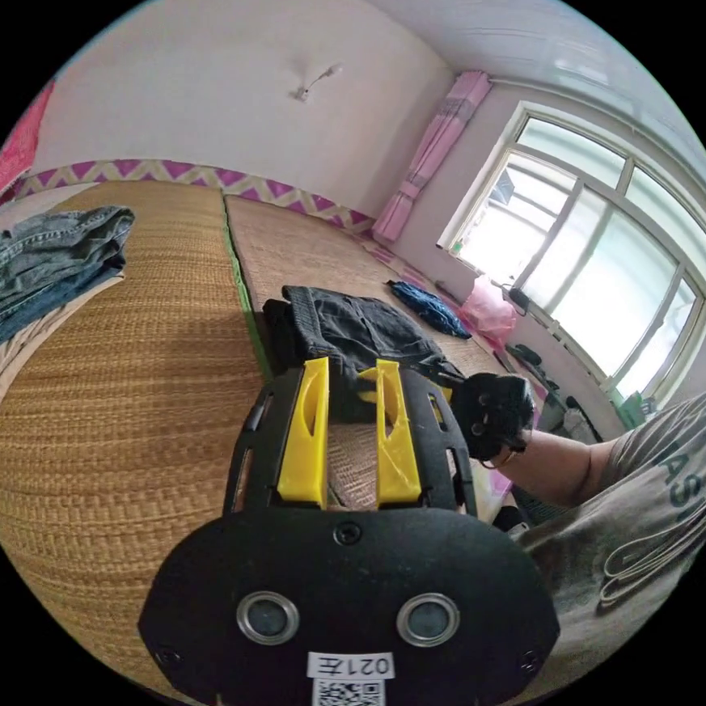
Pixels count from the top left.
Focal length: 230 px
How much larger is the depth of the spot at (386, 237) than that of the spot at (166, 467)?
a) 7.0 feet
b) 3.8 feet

a

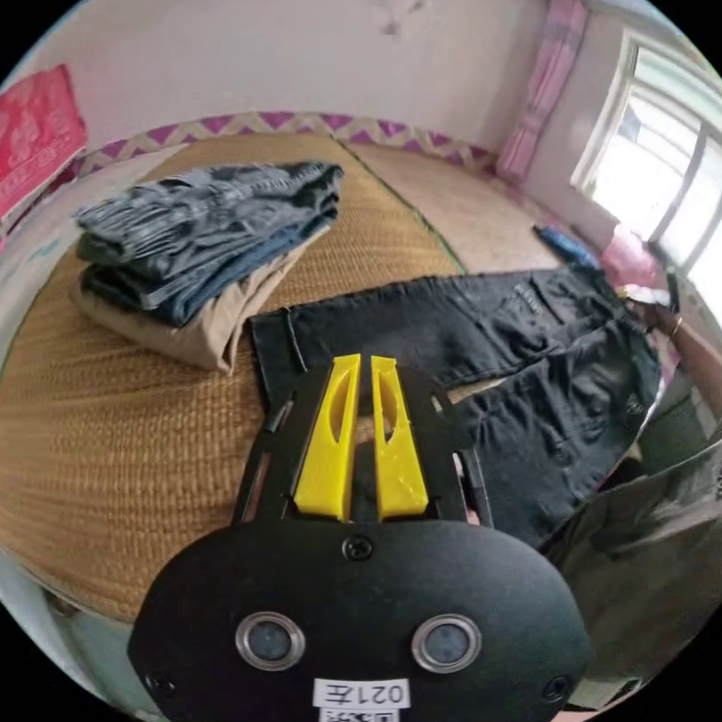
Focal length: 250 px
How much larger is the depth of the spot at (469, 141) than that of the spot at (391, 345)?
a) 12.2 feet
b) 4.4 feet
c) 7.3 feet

b

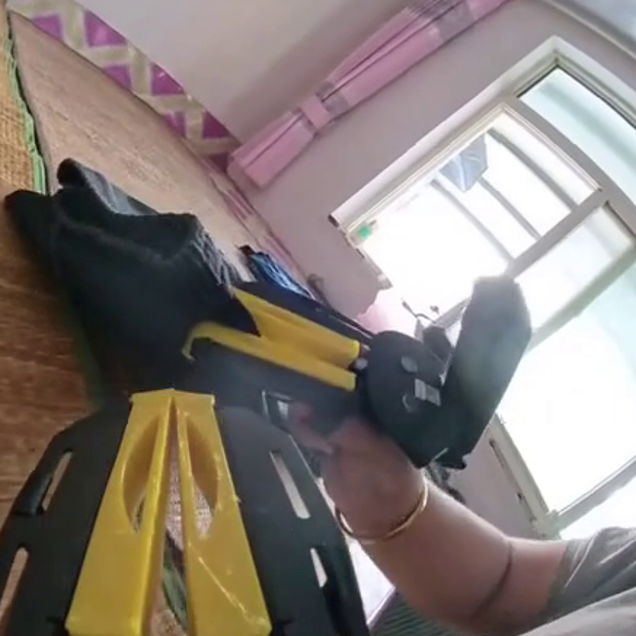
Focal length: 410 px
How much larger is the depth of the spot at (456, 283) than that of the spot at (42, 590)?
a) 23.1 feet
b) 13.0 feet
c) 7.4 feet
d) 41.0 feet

c

